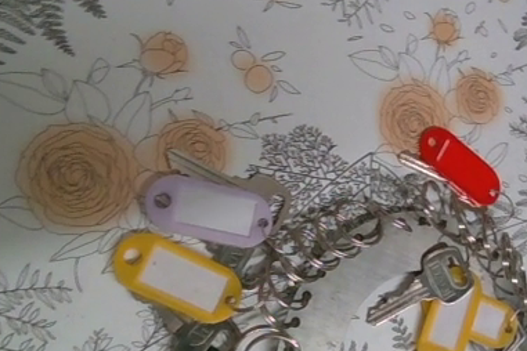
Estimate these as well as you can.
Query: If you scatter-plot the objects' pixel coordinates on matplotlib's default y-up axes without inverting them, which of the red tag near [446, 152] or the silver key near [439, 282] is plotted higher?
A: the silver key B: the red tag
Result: A
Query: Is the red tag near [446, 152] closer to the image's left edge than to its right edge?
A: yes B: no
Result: B
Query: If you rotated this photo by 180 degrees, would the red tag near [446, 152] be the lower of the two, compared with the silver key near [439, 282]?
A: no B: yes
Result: B
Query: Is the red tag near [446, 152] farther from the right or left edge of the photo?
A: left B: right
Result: A
